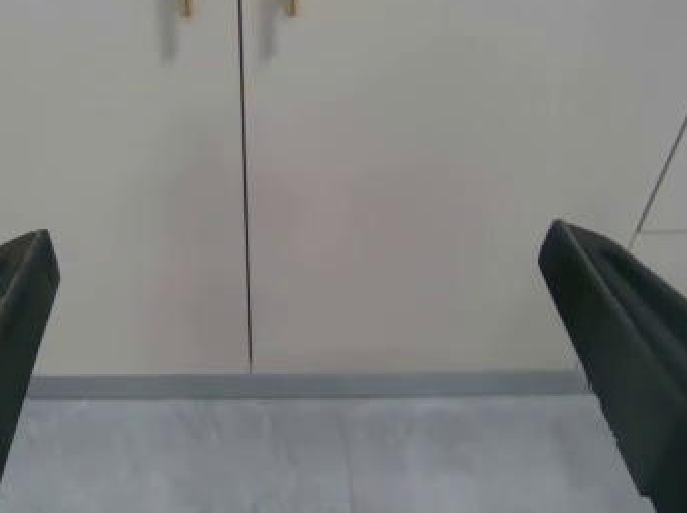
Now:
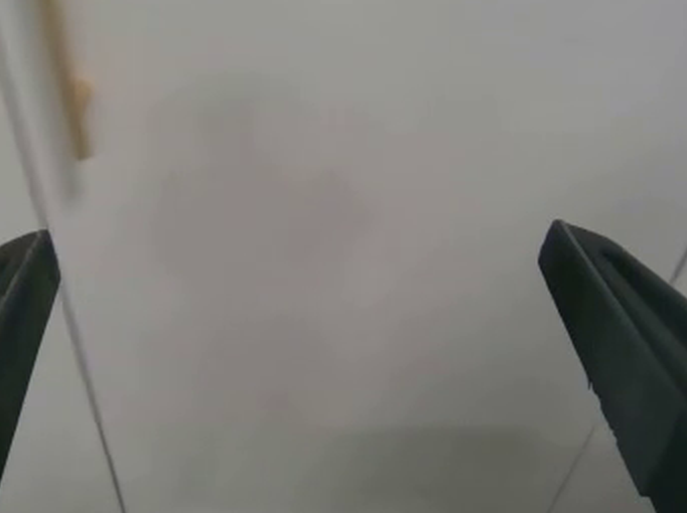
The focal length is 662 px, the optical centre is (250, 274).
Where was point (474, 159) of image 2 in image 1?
[542, 20]
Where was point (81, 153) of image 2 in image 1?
[290, 12]
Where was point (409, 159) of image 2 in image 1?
[499, 20]
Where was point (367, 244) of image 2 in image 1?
[464, 87]
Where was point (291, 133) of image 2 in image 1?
[424, 1]
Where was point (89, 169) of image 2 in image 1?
[285, 29]
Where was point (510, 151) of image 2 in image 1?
[566, 14]
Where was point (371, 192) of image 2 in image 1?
[471, 45]
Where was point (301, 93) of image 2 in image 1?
out of view
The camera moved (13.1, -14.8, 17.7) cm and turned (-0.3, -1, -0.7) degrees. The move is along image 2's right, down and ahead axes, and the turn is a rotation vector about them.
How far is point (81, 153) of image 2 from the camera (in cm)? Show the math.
Match in image 1: (290, 12)
Lens distortion: small
Without the rotation = (290, 12) rotated by (0.3, 1, 0.7) degrees = (305, 8)
Disparity in x = 305 − 81 = 224 px
Pixels from centre = 305 − 250 = 55 px
Depth = (focal length × move right − pixels from centre × move ahead) ÷ disparity = (662 × 13.1 − 55 × 17.7) ÷ 224 = (8672.2 − 973.5) ÷ 224 = 7698.7 ÷ 224 = 34.4 cm
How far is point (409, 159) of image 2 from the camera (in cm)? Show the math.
Match in image 1: (499, 20)
Lens distortion: small
Without the rotation = (499, 20) rotated by (0.3, 1, 0.7) degrees = (516, 17)
Disparity in y = 17 − 159 = -142 px
Pixels from centre = 17 − 274 = -257 px
Depth = (focal length × move down − pixels from centre × move ahead) ÷ disparity = (662 × (-14.8) − (-257) × 17.7) ÷ (-142) = (-9797.6 − (-4548.9)) ÷ (-142) = -5248.7 ÷ (-142) = 37.0 cm
